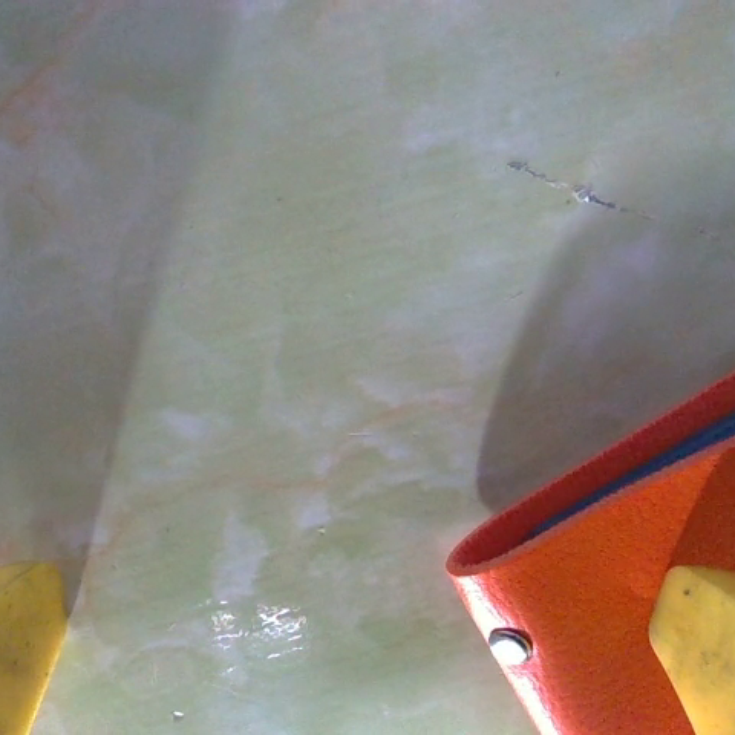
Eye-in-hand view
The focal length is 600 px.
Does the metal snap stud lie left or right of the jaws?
Right
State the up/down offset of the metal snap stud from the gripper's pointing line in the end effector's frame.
0.6 cm down
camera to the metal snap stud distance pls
8.8 cm
